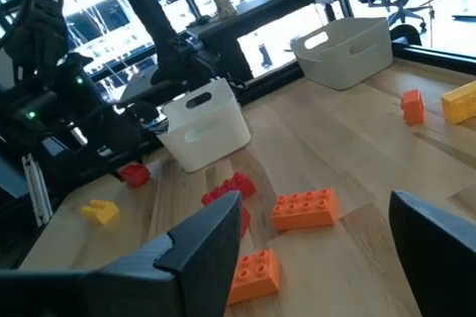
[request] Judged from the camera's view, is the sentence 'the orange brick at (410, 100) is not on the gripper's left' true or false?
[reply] true
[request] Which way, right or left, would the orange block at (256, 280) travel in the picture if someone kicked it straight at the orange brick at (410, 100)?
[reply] right
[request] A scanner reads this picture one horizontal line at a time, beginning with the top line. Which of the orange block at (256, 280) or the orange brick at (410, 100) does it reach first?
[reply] the orange brick
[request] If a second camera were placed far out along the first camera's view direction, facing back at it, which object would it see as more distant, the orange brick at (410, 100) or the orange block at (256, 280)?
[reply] the orange block
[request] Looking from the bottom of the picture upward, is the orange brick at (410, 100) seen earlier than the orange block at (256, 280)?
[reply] no
